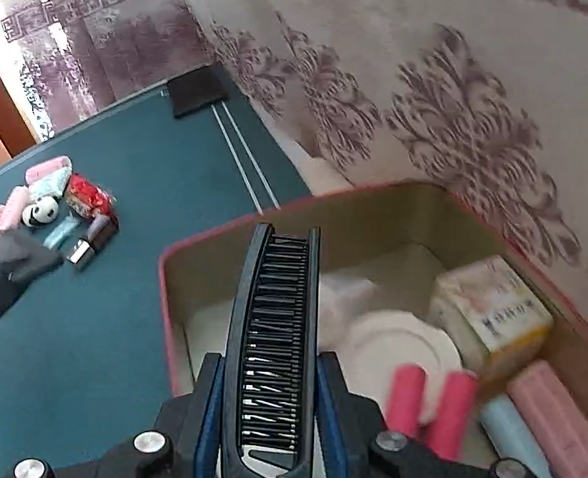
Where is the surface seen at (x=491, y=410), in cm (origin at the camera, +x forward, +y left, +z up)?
(16.4, -9.7, -8.0)

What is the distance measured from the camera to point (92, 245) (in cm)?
34.1

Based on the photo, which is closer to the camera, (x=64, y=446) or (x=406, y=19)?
(x=406, y=19)

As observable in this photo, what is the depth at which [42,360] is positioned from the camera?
0.875 feet

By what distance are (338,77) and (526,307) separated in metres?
0.187

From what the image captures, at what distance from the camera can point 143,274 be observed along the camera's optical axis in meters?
0.312

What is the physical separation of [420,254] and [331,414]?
19.9 centimetres

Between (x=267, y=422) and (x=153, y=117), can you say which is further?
(x=153, y=117)

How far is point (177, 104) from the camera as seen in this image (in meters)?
0.541

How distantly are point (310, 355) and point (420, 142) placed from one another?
167 mm

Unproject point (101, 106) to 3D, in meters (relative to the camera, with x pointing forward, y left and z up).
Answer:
(0.658, 0.353, 0.251)

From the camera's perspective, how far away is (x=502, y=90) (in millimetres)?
141

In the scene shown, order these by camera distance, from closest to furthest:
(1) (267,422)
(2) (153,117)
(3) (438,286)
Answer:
(1) (267,422) < (3) (438,286) < (2) (153,117)

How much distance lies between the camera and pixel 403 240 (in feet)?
0.898

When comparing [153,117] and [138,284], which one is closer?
[138,284]

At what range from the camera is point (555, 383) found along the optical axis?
15.9 centimetres

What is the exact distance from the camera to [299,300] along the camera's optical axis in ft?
0.392

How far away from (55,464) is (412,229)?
29.1 centimetres

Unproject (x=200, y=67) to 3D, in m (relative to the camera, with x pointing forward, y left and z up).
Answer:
(0.634, 0.155, 0.297)

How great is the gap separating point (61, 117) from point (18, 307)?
1.515 ft

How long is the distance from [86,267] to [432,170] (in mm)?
303

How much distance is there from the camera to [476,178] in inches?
7.73

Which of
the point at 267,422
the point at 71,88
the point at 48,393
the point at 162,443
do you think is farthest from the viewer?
the point at 71,88
